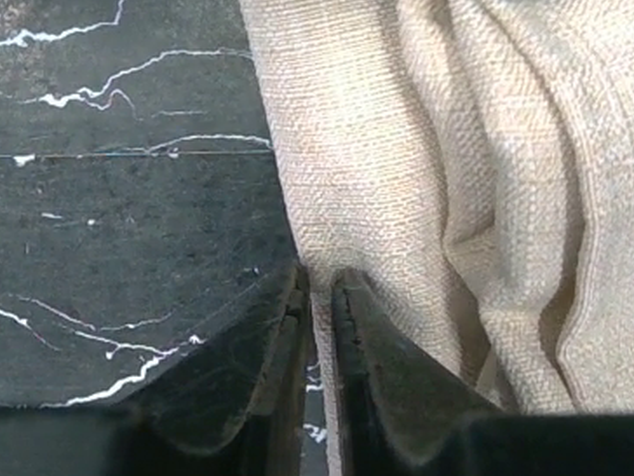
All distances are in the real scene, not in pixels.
pixel 368,149–pixel 108,39 distance	2 in
measured distance pixel 375,13 to the napkin seen at 600,164	2 in
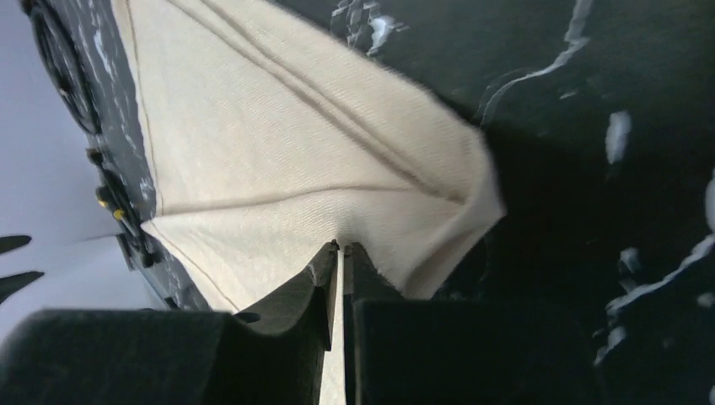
the napkin seen at 279,152–pixel 558,249 distance	5 in
measured distance pixel 107,248 to pixel 259,108	26 in
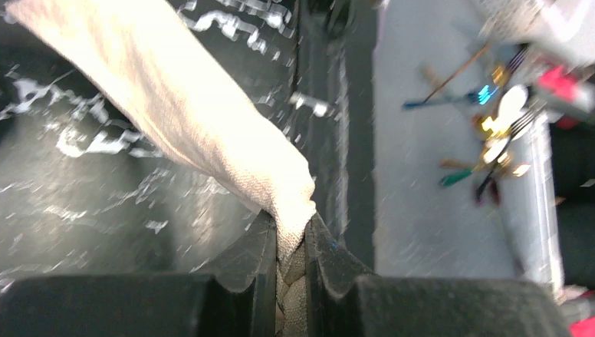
pixel 284,104–pixel 340,146 distance	3 in
measured distance pixel 593,243 to pixel 290,123	29 in
